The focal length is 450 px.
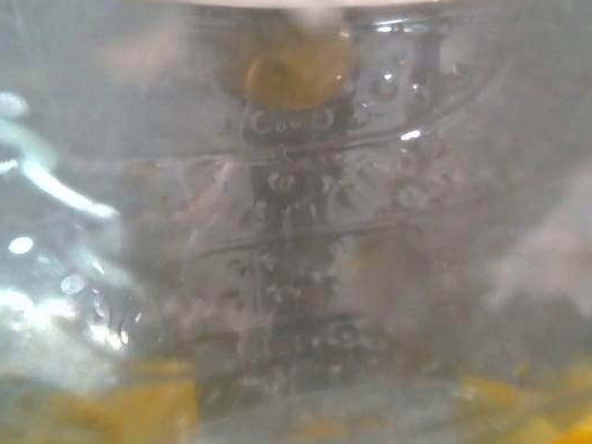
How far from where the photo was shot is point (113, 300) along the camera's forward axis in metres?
0.091

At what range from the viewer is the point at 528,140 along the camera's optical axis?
84mm

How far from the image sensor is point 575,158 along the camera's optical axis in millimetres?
85

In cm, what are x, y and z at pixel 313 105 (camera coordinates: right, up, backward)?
(0.3, 2.1, -8.2)

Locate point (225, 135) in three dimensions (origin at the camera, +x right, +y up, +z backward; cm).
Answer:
(-1.3, 1.6, -8.3)

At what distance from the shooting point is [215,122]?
0.082m

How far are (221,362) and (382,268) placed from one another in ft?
0.128

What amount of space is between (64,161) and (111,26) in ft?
0.083

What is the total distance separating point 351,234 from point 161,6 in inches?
2.07

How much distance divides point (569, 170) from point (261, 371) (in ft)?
0.246

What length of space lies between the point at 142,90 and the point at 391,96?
4.4 centimetres

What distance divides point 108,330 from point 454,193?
7.5 centimetres

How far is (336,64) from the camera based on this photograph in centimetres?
8.0

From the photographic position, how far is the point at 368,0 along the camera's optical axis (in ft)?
0.252

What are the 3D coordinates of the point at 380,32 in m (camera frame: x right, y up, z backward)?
(0.015, 0.034, -0.078)

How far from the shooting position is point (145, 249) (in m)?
0.088

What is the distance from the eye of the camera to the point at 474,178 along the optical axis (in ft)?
0.280

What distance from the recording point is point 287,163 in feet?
0.276
